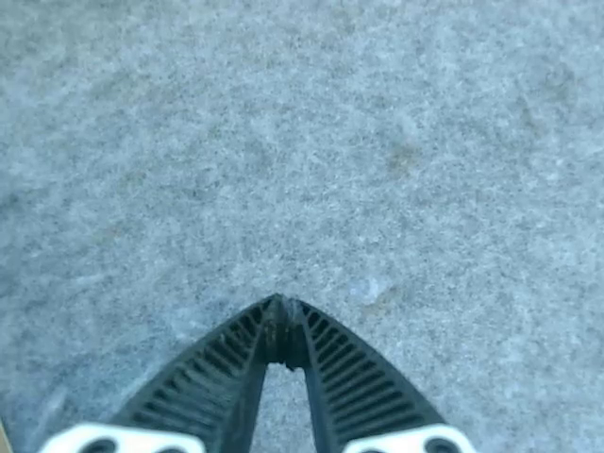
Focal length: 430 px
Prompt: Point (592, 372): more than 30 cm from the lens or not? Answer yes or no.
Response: no

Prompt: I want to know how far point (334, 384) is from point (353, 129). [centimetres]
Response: around 10.8 cm

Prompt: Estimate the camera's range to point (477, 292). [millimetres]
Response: around 155 mm

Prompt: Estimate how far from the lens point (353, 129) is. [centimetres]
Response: around 17.2 cm

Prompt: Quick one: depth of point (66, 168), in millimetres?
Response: around 167 mm

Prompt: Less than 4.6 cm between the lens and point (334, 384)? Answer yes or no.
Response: no

